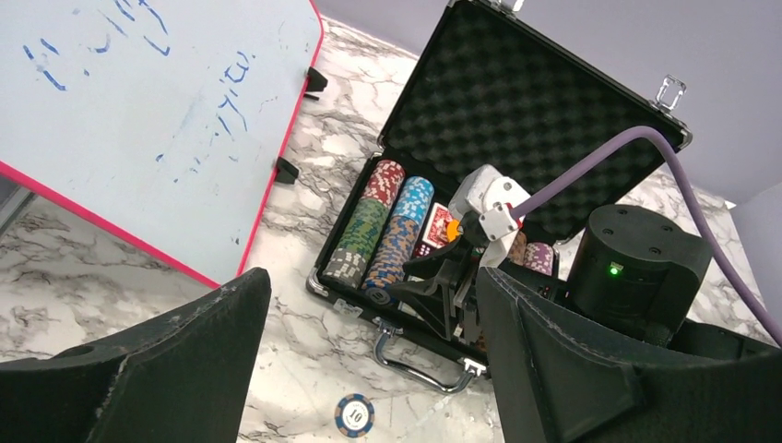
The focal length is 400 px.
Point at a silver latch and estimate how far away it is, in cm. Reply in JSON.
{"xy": [666, 106], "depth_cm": 41.2}
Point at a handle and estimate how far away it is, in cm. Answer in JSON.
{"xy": [473, 368], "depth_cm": 43.0}
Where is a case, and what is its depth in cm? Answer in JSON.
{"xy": [509, 105], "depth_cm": 45.7}
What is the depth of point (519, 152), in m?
0.493
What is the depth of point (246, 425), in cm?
35.9
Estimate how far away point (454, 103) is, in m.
0.472
